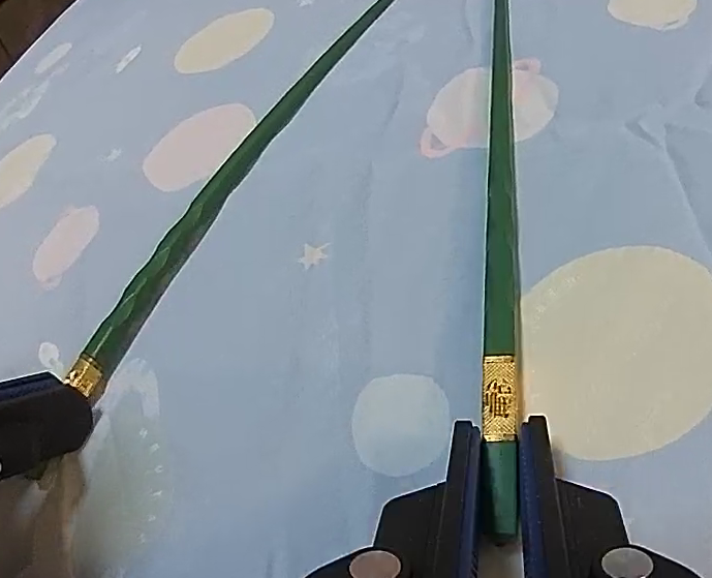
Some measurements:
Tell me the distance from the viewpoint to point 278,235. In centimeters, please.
Looks like 18.9cm.
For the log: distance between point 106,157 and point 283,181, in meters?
Just about 0.105m.
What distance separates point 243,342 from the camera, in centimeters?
Its depth is about 17.0cm.
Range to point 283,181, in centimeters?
Around 20.4cm.
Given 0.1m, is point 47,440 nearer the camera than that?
No
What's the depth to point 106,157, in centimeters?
Looks like 26.0cm.
